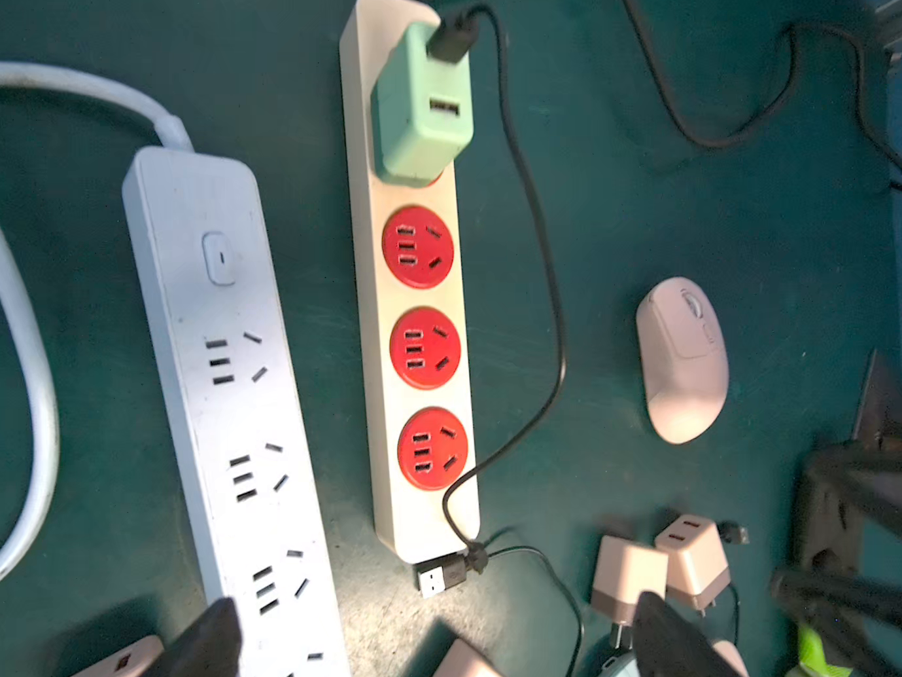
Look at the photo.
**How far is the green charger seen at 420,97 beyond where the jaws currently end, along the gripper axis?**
115 mm

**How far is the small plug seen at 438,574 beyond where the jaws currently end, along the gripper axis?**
94 mm

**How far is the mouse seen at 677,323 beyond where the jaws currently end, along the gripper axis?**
201 mm

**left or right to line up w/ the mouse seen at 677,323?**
right

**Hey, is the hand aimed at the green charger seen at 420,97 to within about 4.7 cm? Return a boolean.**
false

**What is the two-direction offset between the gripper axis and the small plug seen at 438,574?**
right 1 mm; down 110 mm

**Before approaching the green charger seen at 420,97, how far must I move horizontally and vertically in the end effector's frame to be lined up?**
left 6 mm; up 94 mm

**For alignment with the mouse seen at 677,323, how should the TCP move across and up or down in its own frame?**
right 157 mm; down 24 mm

